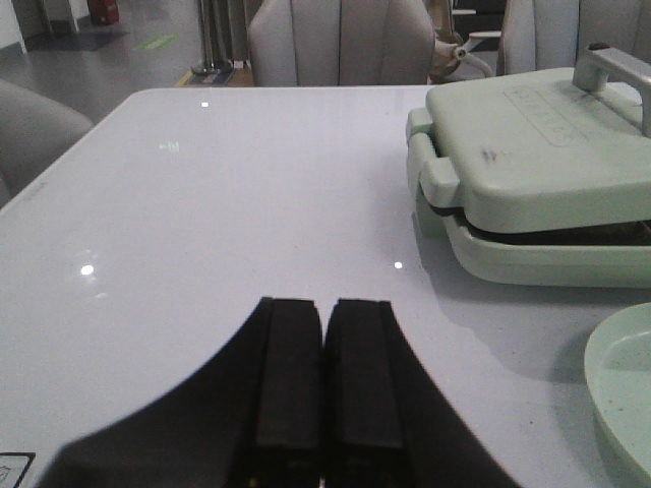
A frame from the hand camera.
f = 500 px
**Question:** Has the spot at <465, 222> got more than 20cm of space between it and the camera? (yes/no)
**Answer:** Yes

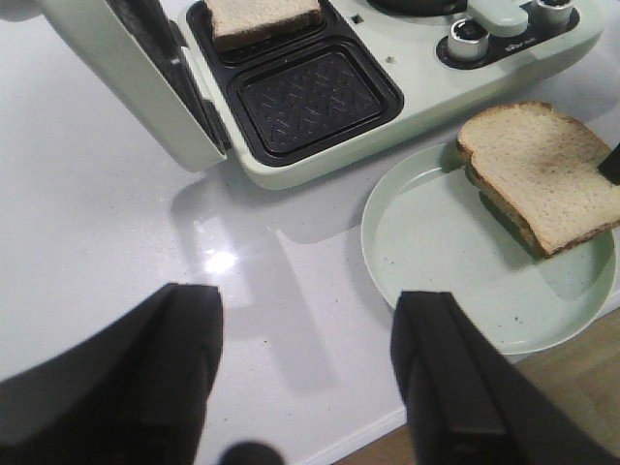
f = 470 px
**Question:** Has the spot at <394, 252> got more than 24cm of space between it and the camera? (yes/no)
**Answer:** Yes

